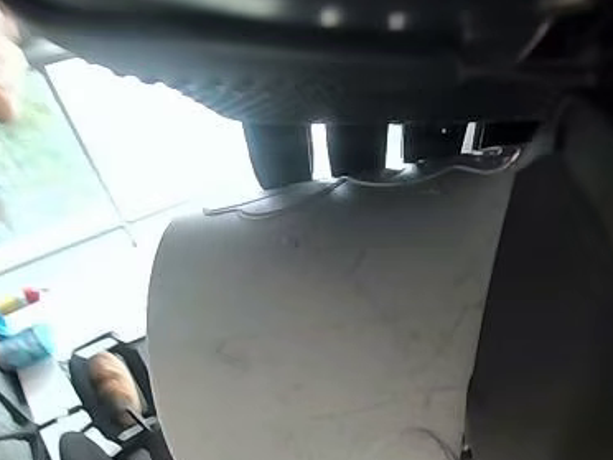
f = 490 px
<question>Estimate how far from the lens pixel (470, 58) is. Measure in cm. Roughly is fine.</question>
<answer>5 cm</answer>
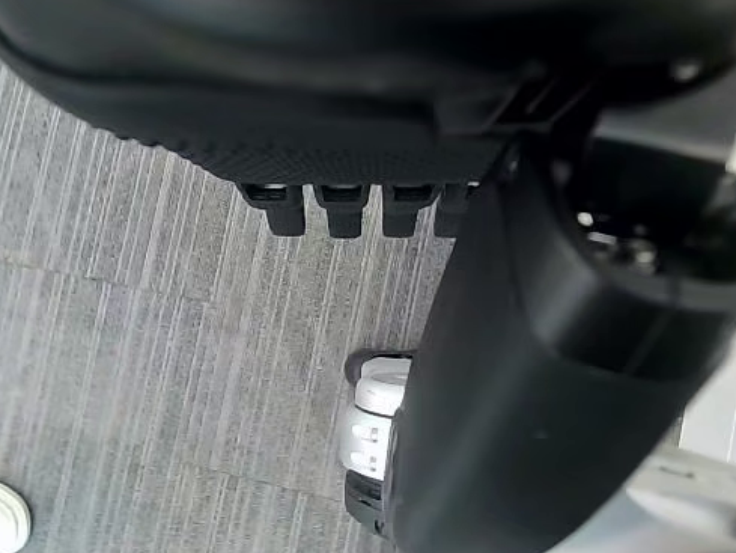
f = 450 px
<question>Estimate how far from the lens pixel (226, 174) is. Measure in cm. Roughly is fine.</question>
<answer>8 cm</answer>
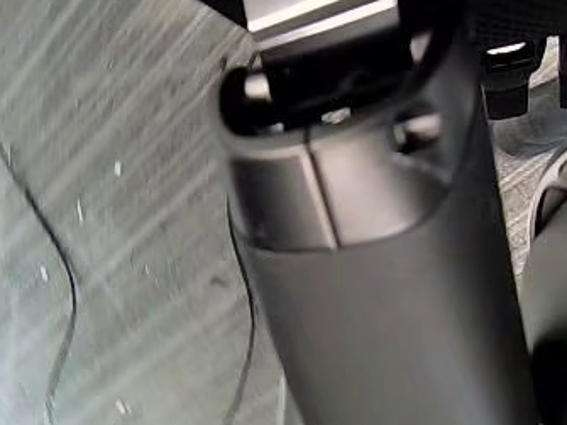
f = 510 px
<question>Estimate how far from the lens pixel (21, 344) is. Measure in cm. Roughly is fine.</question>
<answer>92 cm</answer>
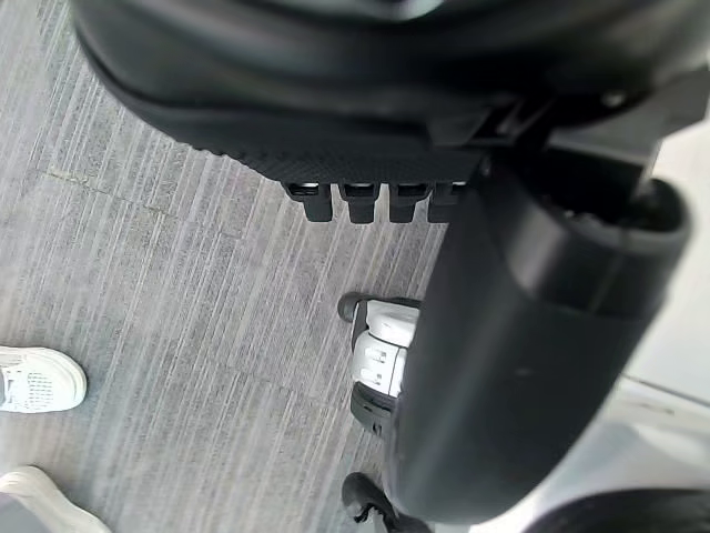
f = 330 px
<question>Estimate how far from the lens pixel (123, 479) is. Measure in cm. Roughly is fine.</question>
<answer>65 cm</answer>
